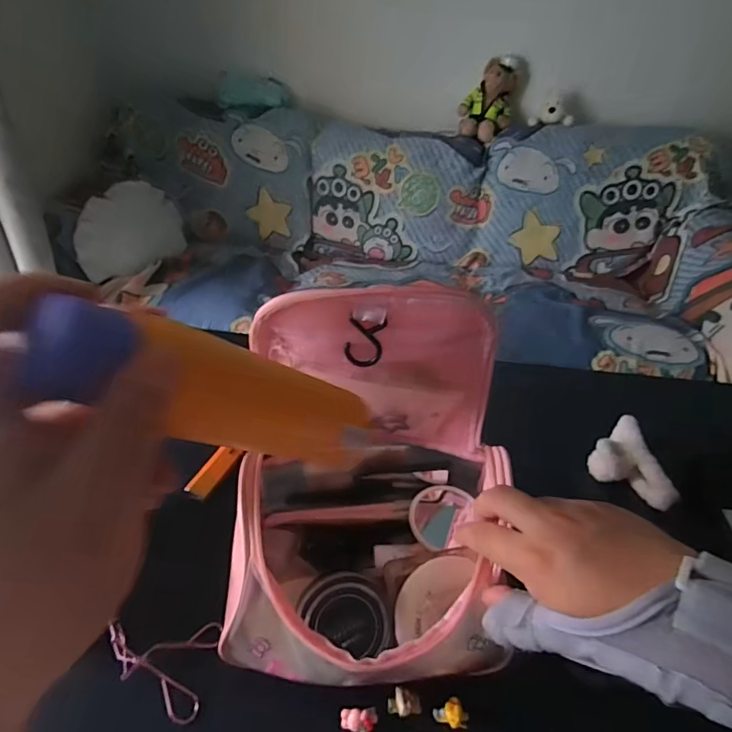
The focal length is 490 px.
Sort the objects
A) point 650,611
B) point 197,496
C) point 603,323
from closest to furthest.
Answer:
point 650,611
point 197,496
point 603,323

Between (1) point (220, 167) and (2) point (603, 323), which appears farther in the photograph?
(1) point (220, 167)

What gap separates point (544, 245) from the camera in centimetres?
157.3

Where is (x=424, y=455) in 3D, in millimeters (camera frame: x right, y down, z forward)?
(53, 81, 441)

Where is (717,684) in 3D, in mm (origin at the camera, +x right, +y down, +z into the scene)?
(156, 141, 217)

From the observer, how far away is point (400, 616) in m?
0.352

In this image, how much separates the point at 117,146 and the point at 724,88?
77.70 inches

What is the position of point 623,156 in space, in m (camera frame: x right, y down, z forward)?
(0.777, -0.632, 1.473)

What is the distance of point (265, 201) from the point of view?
170.3 centimetres

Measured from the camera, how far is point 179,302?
1420mm

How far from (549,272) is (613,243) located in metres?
0.206

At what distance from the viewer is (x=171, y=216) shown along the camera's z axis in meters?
1.662

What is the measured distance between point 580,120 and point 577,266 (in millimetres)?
446

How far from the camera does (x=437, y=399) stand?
414 millimetres

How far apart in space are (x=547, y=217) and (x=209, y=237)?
1.160 m

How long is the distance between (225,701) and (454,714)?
0.285m

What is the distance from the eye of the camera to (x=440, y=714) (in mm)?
362

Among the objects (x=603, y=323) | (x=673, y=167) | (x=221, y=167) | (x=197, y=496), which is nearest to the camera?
(x=197, y=496)

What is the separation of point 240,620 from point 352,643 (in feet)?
0.265

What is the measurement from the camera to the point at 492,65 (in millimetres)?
1513

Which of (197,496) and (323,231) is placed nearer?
(197,496)

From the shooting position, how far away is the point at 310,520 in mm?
441
